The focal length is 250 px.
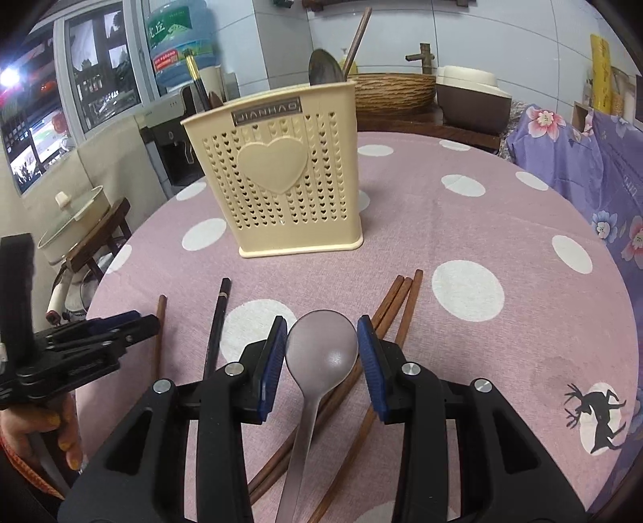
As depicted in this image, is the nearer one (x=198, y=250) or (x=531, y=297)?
(x=531, y=297)

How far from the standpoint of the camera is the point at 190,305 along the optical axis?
0.713 ft

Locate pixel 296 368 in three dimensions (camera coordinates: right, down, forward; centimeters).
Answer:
(-1.3, 5.5, 11.6)

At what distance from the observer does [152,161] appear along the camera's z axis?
33.44 inches

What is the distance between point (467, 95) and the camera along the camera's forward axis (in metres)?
0.451

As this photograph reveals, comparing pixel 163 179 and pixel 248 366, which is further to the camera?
pixel 163 179

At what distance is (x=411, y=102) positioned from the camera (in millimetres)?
632

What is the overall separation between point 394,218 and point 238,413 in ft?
0.834

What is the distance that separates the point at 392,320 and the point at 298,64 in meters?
1.141

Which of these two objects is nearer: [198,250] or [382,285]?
[382,285]

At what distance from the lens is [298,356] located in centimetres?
11.9

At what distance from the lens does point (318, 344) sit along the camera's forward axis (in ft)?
0.403

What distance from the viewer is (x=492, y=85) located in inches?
15.99

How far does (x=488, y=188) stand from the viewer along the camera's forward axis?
299mm

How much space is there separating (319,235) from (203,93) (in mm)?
185

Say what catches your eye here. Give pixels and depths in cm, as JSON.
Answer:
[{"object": "cream holder", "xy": [277, 181], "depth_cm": 19.3}, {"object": "grey spoon", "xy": [319, 354], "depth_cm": 12.0}]

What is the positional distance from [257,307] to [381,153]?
14.36 inches

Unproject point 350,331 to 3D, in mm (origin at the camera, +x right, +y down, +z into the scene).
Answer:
(15, 37, 125)
